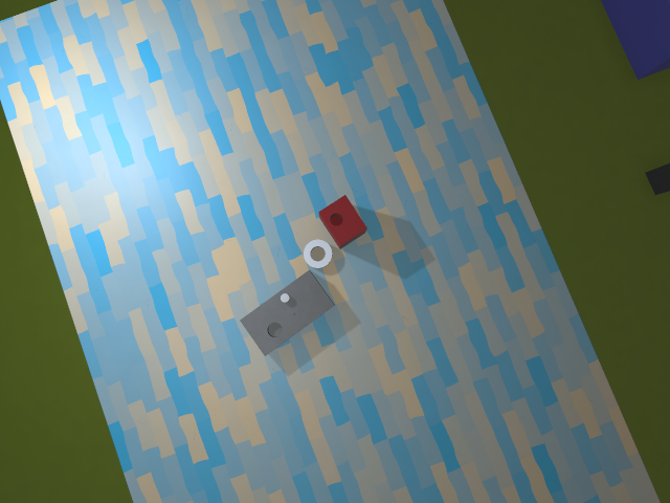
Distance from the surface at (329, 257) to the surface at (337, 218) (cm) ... 8.6 centimetres
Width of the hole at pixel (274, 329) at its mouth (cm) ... 3.1 centimetres
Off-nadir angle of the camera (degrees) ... 5°
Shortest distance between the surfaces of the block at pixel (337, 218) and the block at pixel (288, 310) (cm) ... 7.9 centimetres
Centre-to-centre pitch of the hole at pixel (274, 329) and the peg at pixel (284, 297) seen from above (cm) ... 6.9 centimetres
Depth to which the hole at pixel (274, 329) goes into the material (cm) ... 1.1 centimetres
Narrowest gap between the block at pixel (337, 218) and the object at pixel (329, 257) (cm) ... 1.5 centimetres
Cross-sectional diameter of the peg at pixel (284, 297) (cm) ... 1.8 centimetres
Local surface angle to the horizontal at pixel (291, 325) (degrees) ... 0°
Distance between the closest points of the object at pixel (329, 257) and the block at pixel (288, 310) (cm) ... 0.9 centimetres
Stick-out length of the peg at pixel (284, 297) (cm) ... 1.1 centimetres
